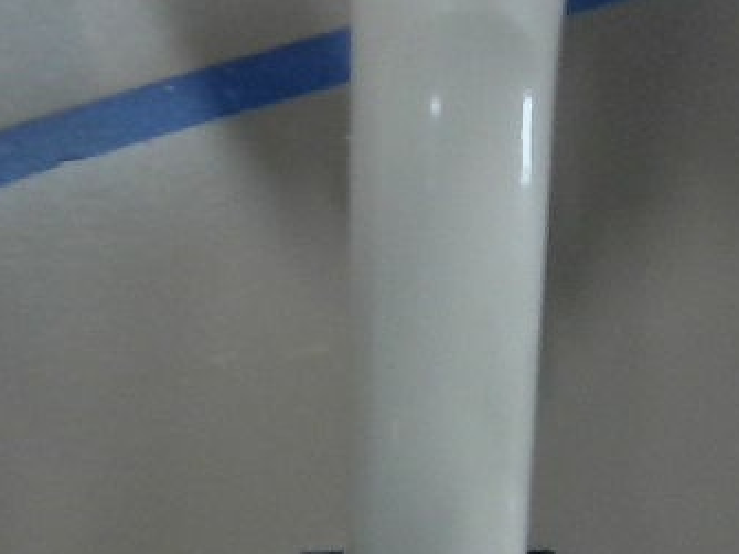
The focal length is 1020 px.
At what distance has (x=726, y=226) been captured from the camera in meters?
0.20

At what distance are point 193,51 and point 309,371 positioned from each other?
72 millimetres

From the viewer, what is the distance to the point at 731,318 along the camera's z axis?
0.22 metres

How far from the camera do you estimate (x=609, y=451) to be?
0.23m

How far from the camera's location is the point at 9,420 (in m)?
0.21

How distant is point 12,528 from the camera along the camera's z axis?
0.22 meters

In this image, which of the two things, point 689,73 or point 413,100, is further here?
point 689,73

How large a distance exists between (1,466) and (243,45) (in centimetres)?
10.5

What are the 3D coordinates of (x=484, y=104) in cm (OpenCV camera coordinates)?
(1.3, -1.9, 11.4)

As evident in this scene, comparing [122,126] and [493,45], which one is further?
[122,126]

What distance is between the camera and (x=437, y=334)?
12.2 cm

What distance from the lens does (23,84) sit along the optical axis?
173mm

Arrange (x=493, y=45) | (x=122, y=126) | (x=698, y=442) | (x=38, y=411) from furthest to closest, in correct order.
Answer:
(x=698, y=442)
(x=38, y=411)
(x=122, y=126)
(x=493, y=45)

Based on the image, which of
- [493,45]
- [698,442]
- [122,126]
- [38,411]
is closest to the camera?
[493,45]

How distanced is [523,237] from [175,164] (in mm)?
84

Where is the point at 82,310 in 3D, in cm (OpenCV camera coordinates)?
(-5.6, 0.6, 19.8)

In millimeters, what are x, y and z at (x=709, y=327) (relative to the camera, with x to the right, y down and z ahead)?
(72, 11, 218)

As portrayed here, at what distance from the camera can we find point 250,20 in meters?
0.17

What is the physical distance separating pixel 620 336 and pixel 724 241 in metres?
0.03

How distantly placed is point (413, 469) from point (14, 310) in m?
0.10

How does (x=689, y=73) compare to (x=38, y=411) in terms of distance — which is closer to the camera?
(x=689, y=73)

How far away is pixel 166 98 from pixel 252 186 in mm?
23

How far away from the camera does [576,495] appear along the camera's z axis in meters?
0.24
